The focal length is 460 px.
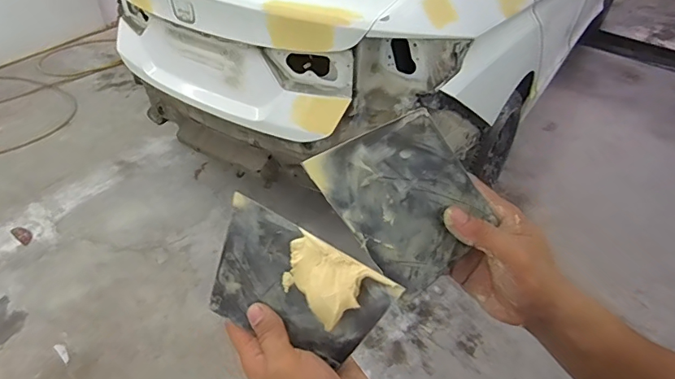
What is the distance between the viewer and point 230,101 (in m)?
1.554

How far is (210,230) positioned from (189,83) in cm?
77.3

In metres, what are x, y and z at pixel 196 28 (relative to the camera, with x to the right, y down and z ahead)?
(-0.447, -0.509, 1.455)

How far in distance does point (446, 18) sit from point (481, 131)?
1.734 ft

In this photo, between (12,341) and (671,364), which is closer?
(671,364)

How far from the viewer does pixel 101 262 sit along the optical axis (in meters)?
2.074

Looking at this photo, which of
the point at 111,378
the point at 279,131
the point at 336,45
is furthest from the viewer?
the point at 111,378

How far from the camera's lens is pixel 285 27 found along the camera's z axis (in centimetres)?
124.1

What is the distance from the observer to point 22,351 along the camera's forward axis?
1.702 m

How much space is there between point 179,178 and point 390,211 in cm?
227.5

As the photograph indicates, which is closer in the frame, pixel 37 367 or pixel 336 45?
pixel 336 45

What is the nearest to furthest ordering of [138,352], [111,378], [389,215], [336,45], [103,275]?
[389,215] < [336,45] < [111,378] < [138,352] < [103,275]

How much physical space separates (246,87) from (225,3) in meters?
0.252

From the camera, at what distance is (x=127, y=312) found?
6.417 ft

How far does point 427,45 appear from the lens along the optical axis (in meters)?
1.347

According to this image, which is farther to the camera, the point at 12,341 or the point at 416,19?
the point at 12,341

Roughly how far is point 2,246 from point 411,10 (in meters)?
2.068

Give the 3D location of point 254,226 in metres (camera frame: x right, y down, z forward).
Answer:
(-0.065, 0.029, 0.362)

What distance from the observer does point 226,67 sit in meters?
1.519

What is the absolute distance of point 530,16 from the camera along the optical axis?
1.837m

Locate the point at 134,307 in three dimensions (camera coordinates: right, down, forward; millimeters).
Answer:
(-875, 507, 1986)

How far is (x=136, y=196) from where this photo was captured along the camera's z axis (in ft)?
7.836

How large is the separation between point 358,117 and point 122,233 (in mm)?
1451
